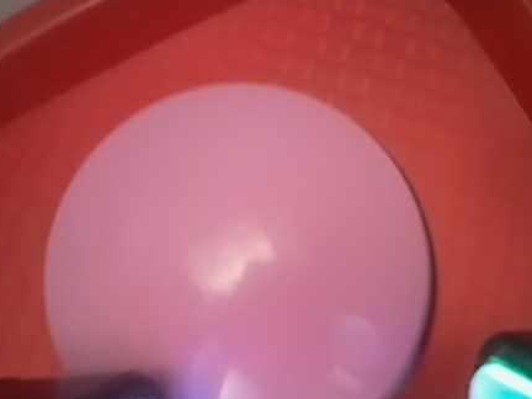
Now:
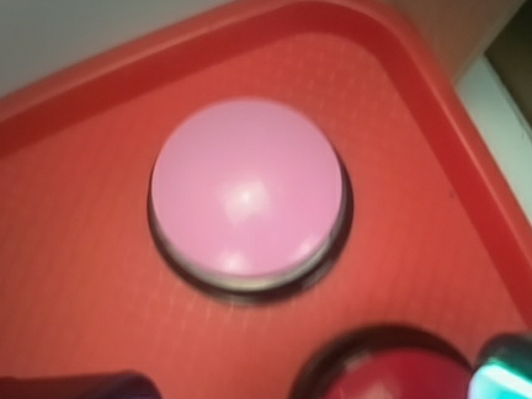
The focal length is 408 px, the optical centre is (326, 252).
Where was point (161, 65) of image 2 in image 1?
[91, 38]
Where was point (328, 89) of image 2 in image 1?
[373, 59]
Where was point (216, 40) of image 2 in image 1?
out of view
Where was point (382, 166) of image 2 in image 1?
[472, 187]
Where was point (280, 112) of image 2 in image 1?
[296, 106]
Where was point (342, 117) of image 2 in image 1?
[401, 106]
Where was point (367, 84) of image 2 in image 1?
[438, 48]
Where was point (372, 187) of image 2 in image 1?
[458, 225]
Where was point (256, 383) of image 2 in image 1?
out of view
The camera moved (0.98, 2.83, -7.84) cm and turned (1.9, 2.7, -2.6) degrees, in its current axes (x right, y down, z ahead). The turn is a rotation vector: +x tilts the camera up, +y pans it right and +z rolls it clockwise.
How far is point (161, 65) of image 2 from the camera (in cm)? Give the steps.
Same point in image 1: (91, 38)
Lens distortion: too large to triangulate
Depth ≈ 18.1 cm
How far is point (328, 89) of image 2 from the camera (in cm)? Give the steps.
Same point in image 1: (373, 59)
Lens distortion: small
Corrected for the turn = (373, 59) rotated by (-1.9, -2.7, 2.6) degrees = (361, 78)
Parallax in x = 361 - 328 = 33 px
Pixels from centre = 361 - 326 = 35 px
Depth = (focal length * move right - pixels from centre * move ahead) / parallax = (408 * 0.98 - 35 * (-7.84)) / 33 = (399.84 - (-274.4)) / 33 = 674.24 / 33 = 20.4 cm
